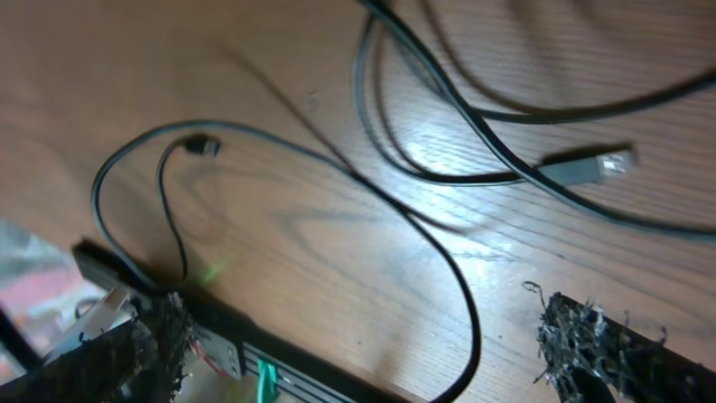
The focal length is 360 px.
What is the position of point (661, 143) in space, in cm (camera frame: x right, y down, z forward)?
(14.1, -2.6, 16.5)

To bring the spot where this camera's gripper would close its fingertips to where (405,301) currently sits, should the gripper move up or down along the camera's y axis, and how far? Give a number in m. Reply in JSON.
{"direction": "down", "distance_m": 0.045}

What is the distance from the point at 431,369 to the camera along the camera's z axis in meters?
0.308

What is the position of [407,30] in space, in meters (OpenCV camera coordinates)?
(0.028, -0.089, 0.191)

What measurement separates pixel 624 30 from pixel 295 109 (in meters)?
0.181

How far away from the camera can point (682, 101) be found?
0.508 feet

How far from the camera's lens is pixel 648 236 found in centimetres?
18.5

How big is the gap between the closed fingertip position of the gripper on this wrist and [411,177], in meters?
0.149

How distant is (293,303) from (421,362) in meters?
0.129

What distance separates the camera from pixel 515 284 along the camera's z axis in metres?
0.233

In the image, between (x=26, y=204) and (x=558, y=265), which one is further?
(x=26, y=204)

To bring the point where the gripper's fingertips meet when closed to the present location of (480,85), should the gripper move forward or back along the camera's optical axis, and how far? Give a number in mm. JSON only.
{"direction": "forward", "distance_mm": 93}

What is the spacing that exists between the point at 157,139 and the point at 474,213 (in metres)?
0.281

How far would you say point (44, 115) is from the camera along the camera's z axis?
0.398 m

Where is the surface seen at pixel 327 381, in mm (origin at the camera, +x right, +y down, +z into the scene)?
(-28, 184, 367)

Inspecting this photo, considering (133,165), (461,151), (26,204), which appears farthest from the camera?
(26,204)

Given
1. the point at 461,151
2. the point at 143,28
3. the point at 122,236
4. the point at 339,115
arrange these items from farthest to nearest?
the point at 122,236 > the point at 143,28 > the point at 339,115 > the point at 461,151

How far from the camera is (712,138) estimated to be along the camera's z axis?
15.7 cm

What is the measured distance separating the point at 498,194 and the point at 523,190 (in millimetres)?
13

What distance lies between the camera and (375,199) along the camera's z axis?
0.252 m

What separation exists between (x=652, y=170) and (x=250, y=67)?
23.9 centimetres

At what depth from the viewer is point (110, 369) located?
6.8cm

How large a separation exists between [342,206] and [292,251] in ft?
0.254

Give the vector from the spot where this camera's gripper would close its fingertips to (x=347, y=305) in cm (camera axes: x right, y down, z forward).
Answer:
(-0.6, 5.7, 22.2)

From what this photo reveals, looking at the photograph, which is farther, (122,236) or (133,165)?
(122,236)

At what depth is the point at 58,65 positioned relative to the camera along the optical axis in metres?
0.343

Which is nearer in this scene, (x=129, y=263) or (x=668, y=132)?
(x=668, y=132)
